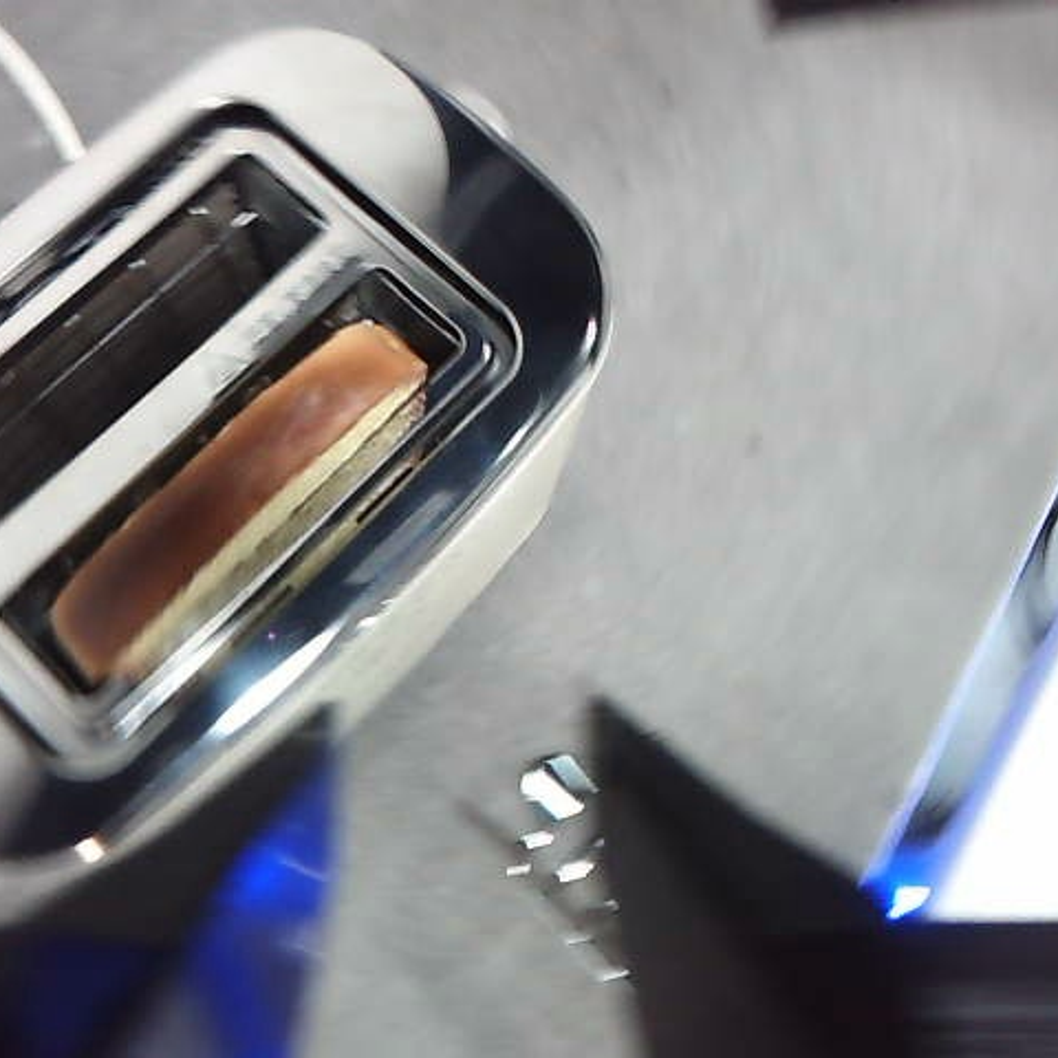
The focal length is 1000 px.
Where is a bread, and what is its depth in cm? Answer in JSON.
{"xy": [305, 439], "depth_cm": 26.4}
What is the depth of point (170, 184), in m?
0.288
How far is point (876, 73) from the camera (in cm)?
51.8
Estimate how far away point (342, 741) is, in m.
0.429
